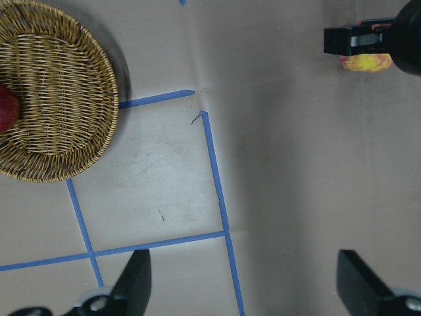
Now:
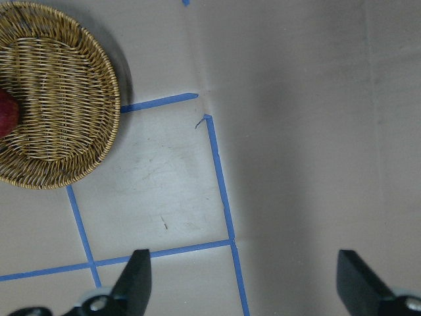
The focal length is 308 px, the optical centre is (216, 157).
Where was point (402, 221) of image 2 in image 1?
[389, 214]
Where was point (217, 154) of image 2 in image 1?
[212, 149]
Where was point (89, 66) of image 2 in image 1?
[88, 63]
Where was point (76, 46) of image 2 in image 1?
[75, 43]
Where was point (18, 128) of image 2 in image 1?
[18, 123]
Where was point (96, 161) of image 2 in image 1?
[95, 156]
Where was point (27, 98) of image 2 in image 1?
[27, 94]
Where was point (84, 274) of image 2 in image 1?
[84, 264]
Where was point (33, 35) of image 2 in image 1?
[33, 32]
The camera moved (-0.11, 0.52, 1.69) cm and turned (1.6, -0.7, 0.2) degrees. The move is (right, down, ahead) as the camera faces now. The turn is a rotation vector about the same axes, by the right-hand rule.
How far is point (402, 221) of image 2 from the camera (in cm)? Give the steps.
Match in image 1: (389, 214)
Lens distortion: small
With the camera's turn undone = (389, 214) rotated by (-1.6, 0.7, -0.2) degrees = (395, 223)
Shift in x = 395 − 402 = -7 px, too small to triangulate
Estimated depth ≈ 48.6 cm
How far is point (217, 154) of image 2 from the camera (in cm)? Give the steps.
Match in image 1: (212, 149)
Lens distortion: small
With the camera's turn undone = (212, 149) rotated by (-1.6, 0.7, -0.2) degrees = (216, 158)
Shift in y = 158 − 154 = 4 px, too small to triangulate
Estimated depth ≈ 46.8 cm
